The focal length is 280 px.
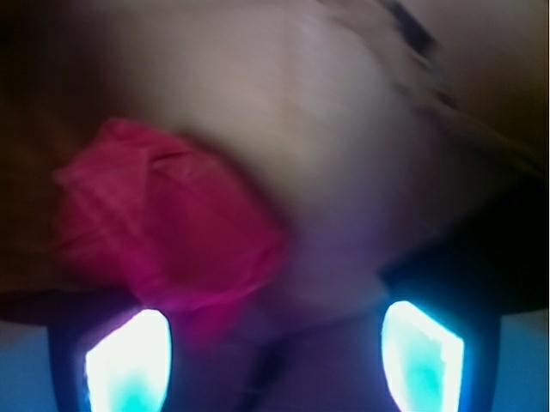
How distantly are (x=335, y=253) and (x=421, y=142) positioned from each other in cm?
4.9

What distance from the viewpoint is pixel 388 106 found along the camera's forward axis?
0.096 m

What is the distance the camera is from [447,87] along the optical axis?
0.090 metres

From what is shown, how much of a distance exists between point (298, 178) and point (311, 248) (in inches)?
1.01

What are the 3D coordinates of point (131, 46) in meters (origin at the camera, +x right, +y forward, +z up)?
(-0.046, 0.096, 0.058)

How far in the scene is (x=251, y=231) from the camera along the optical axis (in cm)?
10.0

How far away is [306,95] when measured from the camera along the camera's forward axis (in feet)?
0.319

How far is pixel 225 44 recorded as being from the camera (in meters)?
0.094

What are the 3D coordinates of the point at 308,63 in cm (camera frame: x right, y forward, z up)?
(1.6, 9.5, 5.0)

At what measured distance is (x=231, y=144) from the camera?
0.330 ft

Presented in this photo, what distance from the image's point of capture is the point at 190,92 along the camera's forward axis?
0.098 meters

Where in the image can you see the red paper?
(163, 228)

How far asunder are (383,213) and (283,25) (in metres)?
0.073

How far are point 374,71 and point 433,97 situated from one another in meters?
0.022

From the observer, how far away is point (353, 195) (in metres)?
0.100
